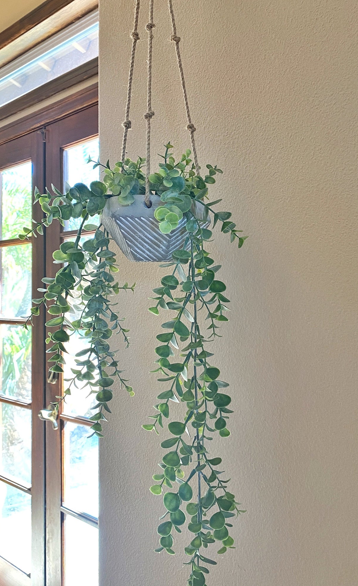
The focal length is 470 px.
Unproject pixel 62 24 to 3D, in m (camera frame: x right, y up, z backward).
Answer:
(-0.44, 1.01, -1.71)

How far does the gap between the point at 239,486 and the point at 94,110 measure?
1.23 metres

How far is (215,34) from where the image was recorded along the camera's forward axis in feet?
3.08

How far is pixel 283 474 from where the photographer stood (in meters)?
0.86

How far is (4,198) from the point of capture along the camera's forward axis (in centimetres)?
205

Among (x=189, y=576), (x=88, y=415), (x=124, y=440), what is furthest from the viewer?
(x=88, y=415)

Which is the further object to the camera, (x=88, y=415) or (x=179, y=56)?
(x=88, y=415)

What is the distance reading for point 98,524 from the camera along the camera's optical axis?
1.36 metres

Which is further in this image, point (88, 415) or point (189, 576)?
point (88, 415)

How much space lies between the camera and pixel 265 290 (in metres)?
0.88

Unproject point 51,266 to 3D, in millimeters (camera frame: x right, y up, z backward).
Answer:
(-473, 99, -1735)

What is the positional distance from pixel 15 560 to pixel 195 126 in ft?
6.12

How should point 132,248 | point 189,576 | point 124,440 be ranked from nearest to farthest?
1. point 132,248
2. point 189,576
3. point 124,440

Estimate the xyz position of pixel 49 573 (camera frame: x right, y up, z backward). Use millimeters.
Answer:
(-467, -1010, -1731)

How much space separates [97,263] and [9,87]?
5.04 ft

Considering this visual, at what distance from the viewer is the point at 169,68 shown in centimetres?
103

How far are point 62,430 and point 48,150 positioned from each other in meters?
1.04

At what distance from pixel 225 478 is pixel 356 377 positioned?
13.4 inches

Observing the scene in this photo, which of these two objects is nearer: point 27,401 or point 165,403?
point 165,403

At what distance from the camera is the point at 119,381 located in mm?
1129

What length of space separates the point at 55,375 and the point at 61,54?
1.42 meters

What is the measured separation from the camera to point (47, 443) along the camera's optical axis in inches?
69.5

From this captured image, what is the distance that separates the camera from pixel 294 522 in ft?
2.75
